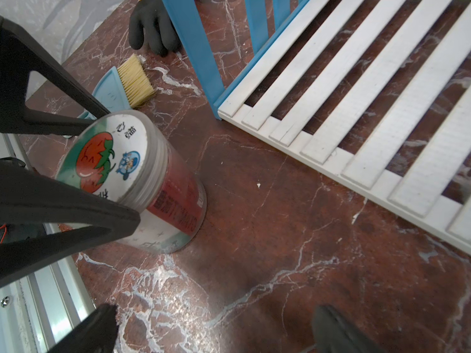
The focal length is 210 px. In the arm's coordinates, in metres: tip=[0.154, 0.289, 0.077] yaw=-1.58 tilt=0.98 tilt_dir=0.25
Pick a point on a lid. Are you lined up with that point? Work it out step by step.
Lid: pixel (102, 157)
Spot straight below the gripper: (250, 310)
Offset right in the picture ≈ -0.074 m
Offset up in the picture ≈ 0.083 m
Picture right, in the arm's axes = (cos(yaw), sin(yaw)) = (cos(-1.58), sin(-1.58)) = (-0.009, -1.000)
Picture up, in the arm's axes = (-sin(yaw), cos(yaw)) = (1.000, -0.009)
Move = offset right × picture right + offset up × picture up = -0.074 × (-0.009, -1.000) + 0.083 × (1.000, -0.009) = (0.084, 0.073) m
Target = tip + move = (0.154, 0.289) + (0.084, 0.073) = (0.238, 0.362) m
Length of the move = √(0.084² + 0.073²) = 0.111 m
Lined up (within 0.02 m)? 0.111 ≥ 0.02, so no
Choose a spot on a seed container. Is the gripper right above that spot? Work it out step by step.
Seed container: pixel (168, 203)
Spot straight below the gripper: (250, 310)
Offset right in the picture ≈ -0.040 m
Offset up in the picture ≈ 0.061 m
Picture right, in the arm's axes = (cos(yaw), sin(yaw)) = (cos(-1.58), sin(-1.58)) = (-0.009, -1.000)
Picture up, in the arm's axes = (-sin(yaw), cos(yaw)) = (1.000, -0.009)
Move = offset right × picture right + offset up × picture up = -0.040 × (-0.009, -1.000) + 0.061 × (1.000, -0.009) = (0.061, 0.039) m
Target = tip + move = (0.154, 0.289) + (0.061, 0.039) = (0.215, 0.328) m
Length of the move = √(0.061² + 0.039²) = 0.072 m
Lined up (within 0.02 m)? 0.072 ≥ 0.02, so no
